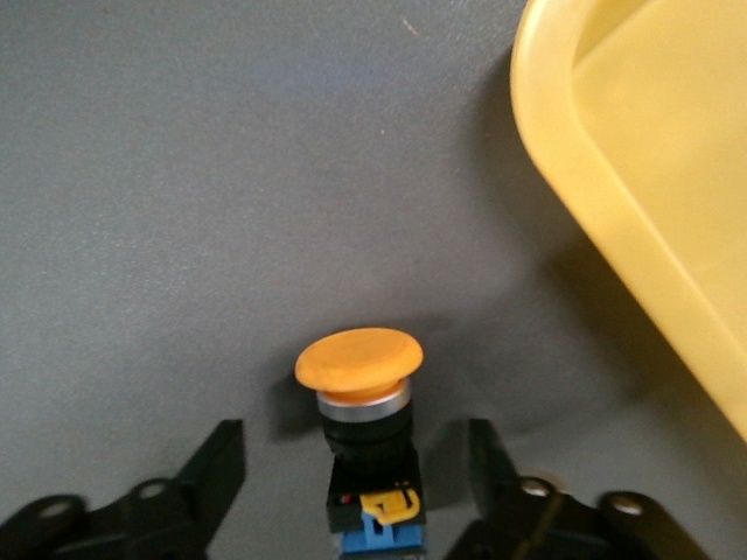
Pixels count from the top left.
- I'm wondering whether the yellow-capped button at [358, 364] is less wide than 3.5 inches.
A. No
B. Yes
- B
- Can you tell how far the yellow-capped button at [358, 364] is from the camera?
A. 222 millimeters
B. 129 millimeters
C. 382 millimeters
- B
